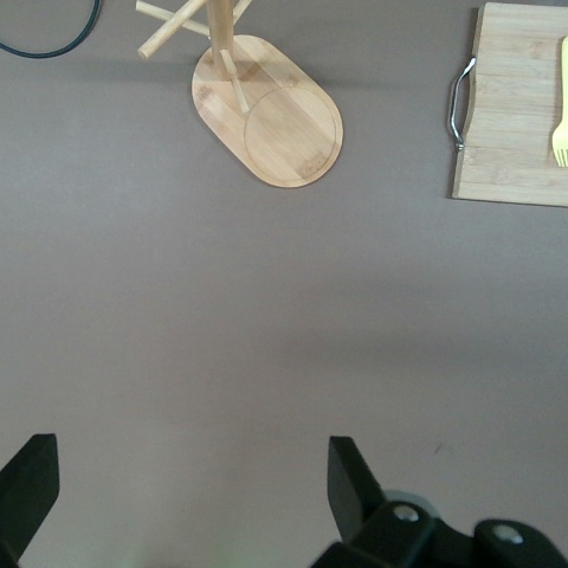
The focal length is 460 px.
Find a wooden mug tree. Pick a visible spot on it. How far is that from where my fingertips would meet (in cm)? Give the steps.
Where the fingertips would meet: at (192, 462), depth: about 16.4 cm
Wooden mug tree: at (279, 123), depth: about 59.6 cm
Ahead = object depth - fingertip depth = 59.6 - 16.4 = 43.2 cm
Right of the fingertips: about 8.6 cm
Down from the fingertips: about -27.8 cm
Distance = sqrt(ahead^2 + right^2 + down^2) = sqrt(43.2^2 + 8.6^2 + (-27.8)^2) = 52.1 cm
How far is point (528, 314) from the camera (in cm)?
63.4
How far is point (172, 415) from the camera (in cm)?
66.7
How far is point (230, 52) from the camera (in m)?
0.490
